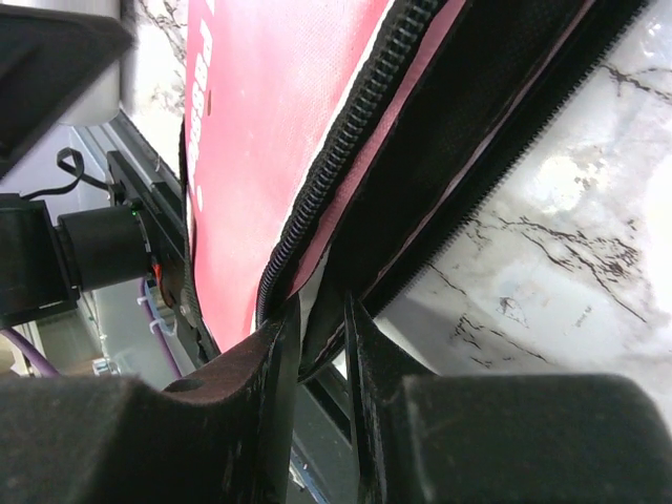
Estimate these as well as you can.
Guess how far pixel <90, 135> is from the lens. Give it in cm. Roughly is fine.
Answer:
44 centimetres
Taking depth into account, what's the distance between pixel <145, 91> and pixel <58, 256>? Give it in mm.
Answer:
131 millimetres
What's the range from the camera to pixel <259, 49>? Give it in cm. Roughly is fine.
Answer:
11 centimetres
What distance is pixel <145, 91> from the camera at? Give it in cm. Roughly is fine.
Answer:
29 centimetres
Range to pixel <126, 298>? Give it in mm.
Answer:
489 millimetres
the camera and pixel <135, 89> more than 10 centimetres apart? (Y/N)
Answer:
Y
